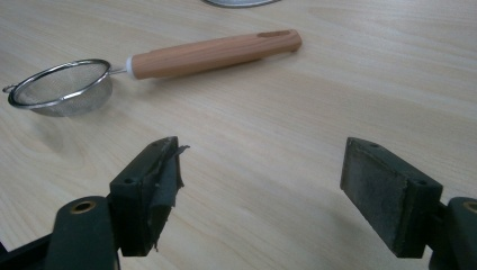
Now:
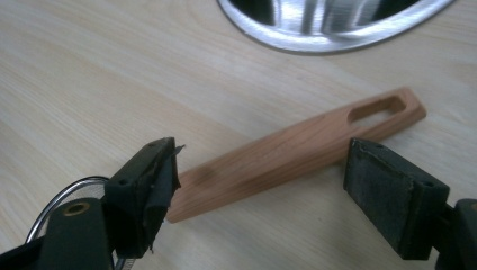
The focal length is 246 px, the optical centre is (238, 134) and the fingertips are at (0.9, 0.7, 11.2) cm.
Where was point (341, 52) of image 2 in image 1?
[255, 5]
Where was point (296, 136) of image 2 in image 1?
[229, 43]
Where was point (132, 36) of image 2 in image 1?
[135, 5]
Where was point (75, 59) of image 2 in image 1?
[90, 18]
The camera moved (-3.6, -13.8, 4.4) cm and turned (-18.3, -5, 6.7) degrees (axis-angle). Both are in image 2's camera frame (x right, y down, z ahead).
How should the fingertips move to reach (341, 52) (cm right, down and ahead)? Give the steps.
Match in image 1: (255, 5)
Lens distortion: small
Corrected for the turn = (255, 5) rotated by (18.3, 5, -6.7) degrees = (260, -125)
Parallax in y = -125 − 52 = -177 px
Pixels from centre = -125 − 134 = -259 px
Depth = (focal length × move down − pixels from centre × move ahead) ÷ parallax = (246 × (-13.8) − (-259) × 4.4) ÷ (-177) = (-3394.8 − (-1139.6)) ÷ (-177) = -2255.2 ÷ (-177) = 12.7 cm
Right of the camera = (x − centre x) × depth ÷ focal length = (341 − 238) × 12.7 ÷ 246 = 5.3 cm
Down from the camera = (y − centre y) × depth ÷ focal length = (52 − 134) × 12.7 ÷ 246 = -4.2 cm
Offset = (right, down, depth) − fingertips = (5.3, -4.2, 12.7) − (0.9, 0.7, 11.2) = (4.4, -4.9, 1.5) cm
Would closing now pinch that exact spot? no
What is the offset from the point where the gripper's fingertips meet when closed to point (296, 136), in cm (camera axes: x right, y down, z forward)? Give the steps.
Match in image 1: (229, 43)
Lens distortion: small
Corrected for the turn = (229, 43) rotated by (18.3, 5, -6.7) degrees = (233, -61)
Parallax in y = -61 − 136 = -197 px
Pixels from centre = -61 − 134 = -195 px
Depth = (focal length × move down − pixels from centre × move ahead) ÷ parallax = (246 × (-13.8) − (-195) × 4.4) ÷ (-197) = (-3394.8 − (-858)) ÷ (-197) = -2536.8 ÷ (-197) = 12.9 cm
Right of the camera = (x − centre x) × depth ÷ focal length = (296 − 238) × 12.9 ÷ 246 = 3.0 cm
Down from the camera = (y − centre y) × depth ÷ focal length = (136 − 134) × 12.9 ÷ 246 = 0.1 cm
Offset = (right, down, depth) − fingertips = (3.0, 0.1, 12.9) − (0.9, 0.7, 11.2) = (2.1, -0.6, 1.7) cm
Would closing now pinch that exact spot? no
